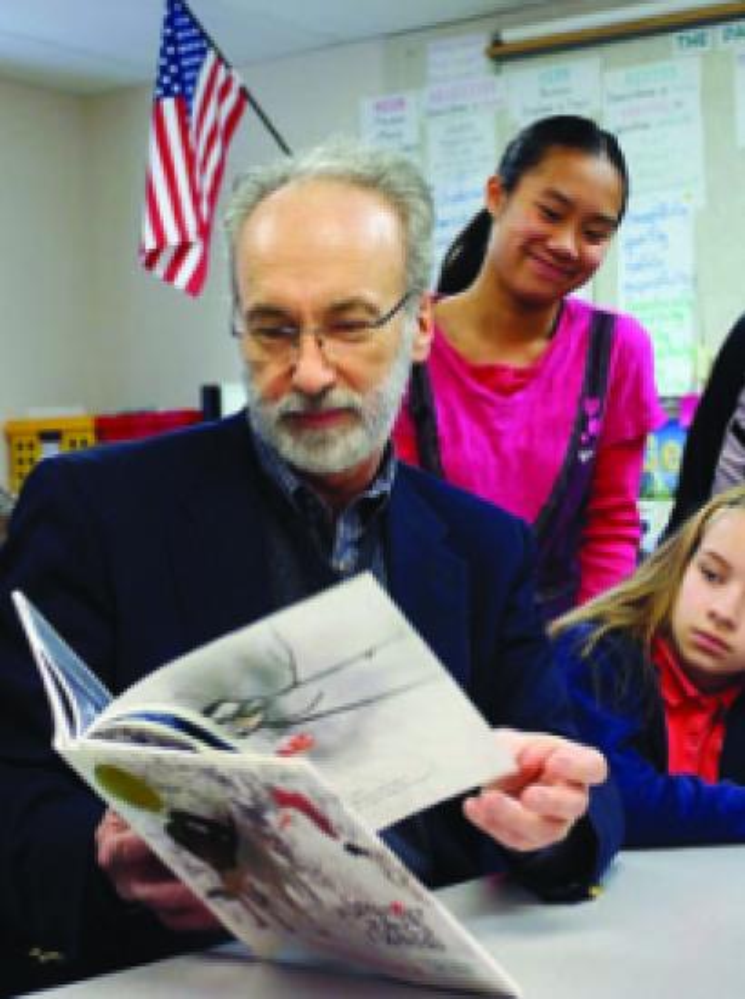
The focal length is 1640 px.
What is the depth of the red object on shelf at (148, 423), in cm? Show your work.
Edge pixels: (94, 429), (202, 418)
Actual span ~ 35.9 cm
Span in the image = sqrt((202 - 94)**2 + (429 - 418)**2) = 109 px
Depth = focal length * actual span / span in the image = 1640 * 35.9 / 109 = 540.1 cm
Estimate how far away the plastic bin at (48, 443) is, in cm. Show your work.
Edge pixels: (3, 437), (95, 437)
Actual span ~ 31.3 cm
Span in the image = 95 - 3 = 92 px
Depth = focal length * actual span / span in the image = 1640 * 31.3 / 92 = 558.0 cm
